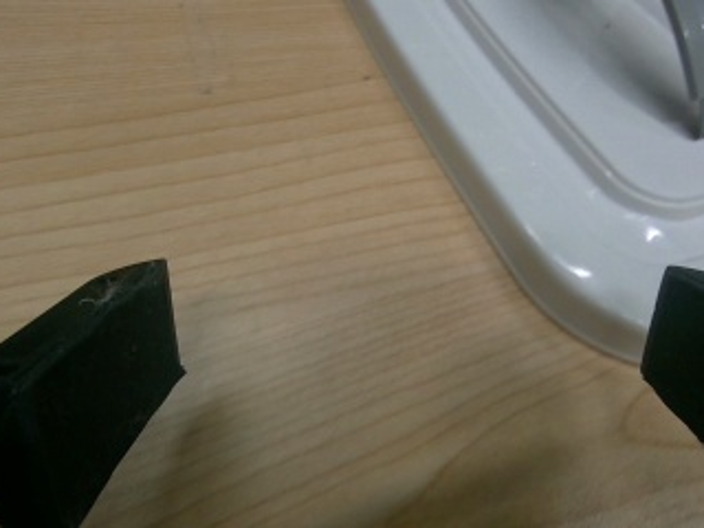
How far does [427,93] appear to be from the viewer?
0.505ft

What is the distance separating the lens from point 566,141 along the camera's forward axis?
146 millimetres

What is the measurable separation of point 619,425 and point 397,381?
0.170ft

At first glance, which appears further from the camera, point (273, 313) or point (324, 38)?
point (324, 38)

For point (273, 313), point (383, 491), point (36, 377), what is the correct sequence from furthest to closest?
point (273, 313) → point (383, 491) → point (36, 377)

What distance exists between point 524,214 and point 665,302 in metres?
0.052

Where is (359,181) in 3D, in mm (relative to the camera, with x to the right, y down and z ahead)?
(2, -25, 143)

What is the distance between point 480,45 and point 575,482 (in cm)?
14.7

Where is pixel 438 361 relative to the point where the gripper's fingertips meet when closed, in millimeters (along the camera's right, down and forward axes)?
(8, 16, 0)

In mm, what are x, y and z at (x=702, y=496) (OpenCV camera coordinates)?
(75, 50, 99)

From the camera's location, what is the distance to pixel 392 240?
5.19 inches

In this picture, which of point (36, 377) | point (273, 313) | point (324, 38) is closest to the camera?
point (36, 377)

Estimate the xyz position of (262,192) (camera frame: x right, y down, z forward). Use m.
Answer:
(-0.026, -0.021, 0.139)

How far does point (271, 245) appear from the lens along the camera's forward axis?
0.130 metres

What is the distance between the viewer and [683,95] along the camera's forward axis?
0.522 ft

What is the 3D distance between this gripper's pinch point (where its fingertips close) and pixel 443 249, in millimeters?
24

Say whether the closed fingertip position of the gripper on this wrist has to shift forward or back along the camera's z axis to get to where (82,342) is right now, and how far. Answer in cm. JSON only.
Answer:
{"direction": "back", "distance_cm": 5.0}

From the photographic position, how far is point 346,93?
16.4 cm

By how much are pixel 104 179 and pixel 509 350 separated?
0.122m

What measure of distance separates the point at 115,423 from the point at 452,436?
68mm

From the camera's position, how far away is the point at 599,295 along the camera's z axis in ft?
0.378

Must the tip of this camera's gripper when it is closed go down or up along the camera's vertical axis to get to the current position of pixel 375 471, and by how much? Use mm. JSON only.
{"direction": "down", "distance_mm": 36}

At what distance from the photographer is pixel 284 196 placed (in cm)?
13.9

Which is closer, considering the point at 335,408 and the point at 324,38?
the point at 335,408

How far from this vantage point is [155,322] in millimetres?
78

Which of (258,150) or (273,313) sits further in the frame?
(258,150)

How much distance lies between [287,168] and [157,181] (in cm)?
3.8
